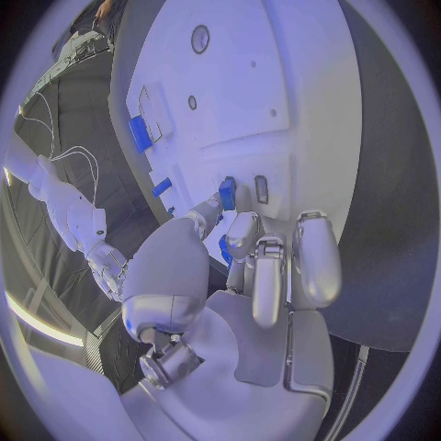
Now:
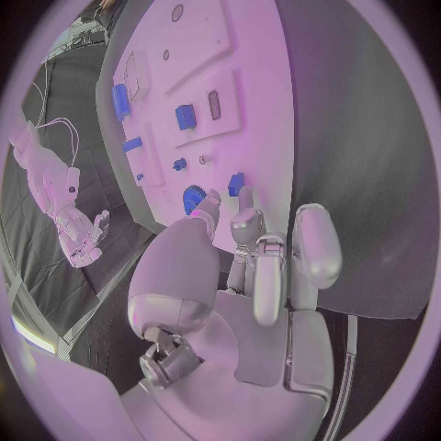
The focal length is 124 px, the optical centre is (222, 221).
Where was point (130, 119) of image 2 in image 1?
[153, 152]
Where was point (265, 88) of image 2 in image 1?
[322, 189]
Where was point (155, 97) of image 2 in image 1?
[183, 144]
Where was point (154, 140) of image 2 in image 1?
[186, 184]
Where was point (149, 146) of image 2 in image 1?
[180, 190]
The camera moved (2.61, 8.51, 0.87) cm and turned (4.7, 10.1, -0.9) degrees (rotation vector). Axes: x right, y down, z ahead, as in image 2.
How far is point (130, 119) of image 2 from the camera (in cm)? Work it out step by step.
Same point in image 1: (153, 152)
Lens distortion: too large to triangulate
Depth ≈ 21.2 cm
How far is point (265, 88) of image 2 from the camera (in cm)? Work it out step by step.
Same point in image 1: (322, 189)
Lens distortion: too large to triangulate
Depth ≈ 8.5 cm
